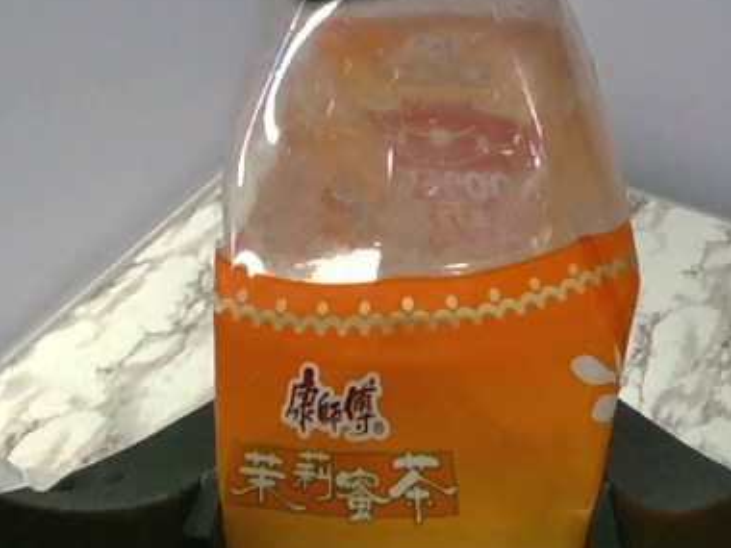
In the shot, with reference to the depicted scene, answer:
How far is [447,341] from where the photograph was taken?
6.9 cm

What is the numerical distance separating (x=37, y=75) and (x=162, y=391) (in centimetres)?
29.3

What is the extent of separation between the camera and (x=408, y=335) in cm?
6.9

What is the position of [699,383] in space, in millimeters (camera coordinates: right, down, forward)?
(293, 97, 635)

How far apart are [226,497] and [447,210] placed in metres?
0.036

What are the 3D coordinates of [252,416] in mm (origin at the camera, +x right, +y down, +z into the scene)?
(-10, 13, 74)

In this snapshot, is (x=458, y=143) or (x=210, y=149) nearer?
(x=458, y=143)

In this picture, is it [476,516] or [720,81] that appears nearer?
[476,516]

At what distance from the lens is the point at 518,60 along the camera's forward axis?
0.075m

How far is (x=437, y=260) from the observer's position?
71 millimetres

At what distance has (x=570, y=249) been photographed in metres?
0.072

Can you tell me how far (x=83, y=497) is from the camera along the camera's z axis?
0.071 m

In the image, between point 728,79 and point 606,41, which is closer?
point 728,79

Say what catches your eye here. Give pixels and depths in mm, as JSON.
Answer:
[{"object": "orange bottle", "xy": [420, 404], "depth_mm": 71}]

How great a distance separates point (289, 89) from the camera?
0.252 ft

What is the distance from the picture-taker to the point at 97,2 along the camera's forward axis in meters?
0.696
